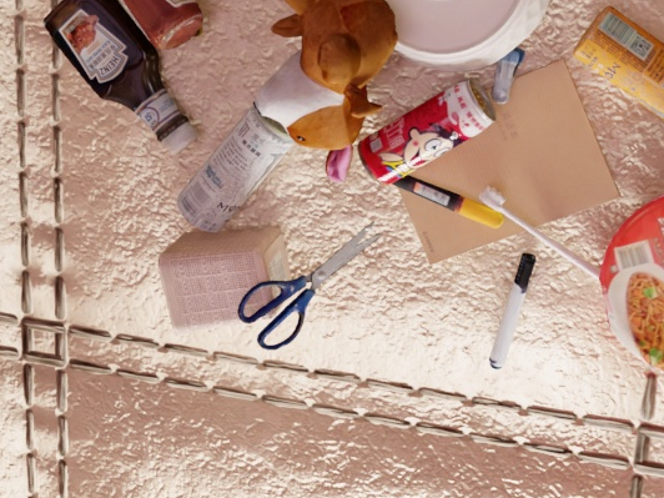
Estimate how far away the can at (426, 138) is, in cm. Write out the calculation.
Edge pixels: (365, 166), (489, 96)
Real size ~ 13.9 cm
Size in pixels = sqrt((489 - 365)**2 + (166 - 96)**2) = 142 px
Focal length ~ 1150 px
Distance from the camera = focal length * real size / size in pixels = 1150 * 13.9 / 142 = 112.6 cm
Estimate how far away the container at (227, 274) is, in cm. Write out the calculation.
Edge pixels: (160, 276), (288, 276)
Real size ~ 13.4 cm
Size in pixels = 288 - 160 = 128 px
Distance from the camera = focal length * real size / size in pixels = 1150 * 13.4 / 128 = 120.4 cm
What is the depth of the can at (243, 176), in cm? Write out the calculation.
Edge pixels: (275, 122), (191, 225)
Real size ~ 13.7 cm
Size in pixels = sqrt((275 - 191)**2 + (225 - 122)**2) = 133 px
Distance from the camera = focal length * real size / size in pixels = 1150 * 13.7 / 133 = 118.5 cm
